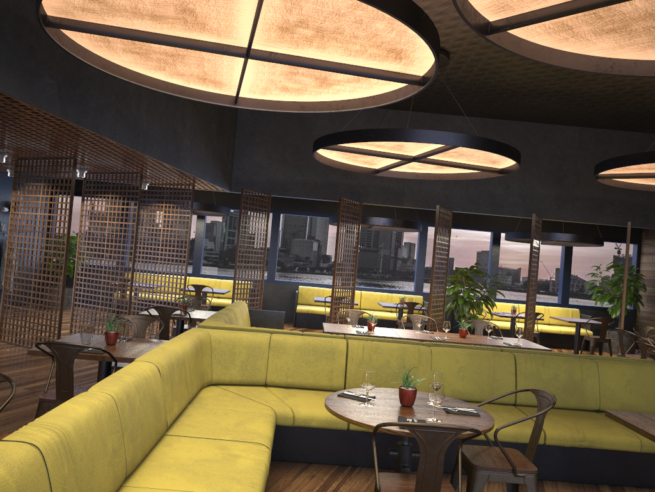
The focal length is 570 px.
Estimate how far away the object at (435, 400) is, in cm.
319.8
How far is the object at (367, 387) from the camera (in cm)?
341.0
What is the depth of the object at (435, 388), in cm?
357.6
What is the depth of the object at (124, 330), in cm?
480.8
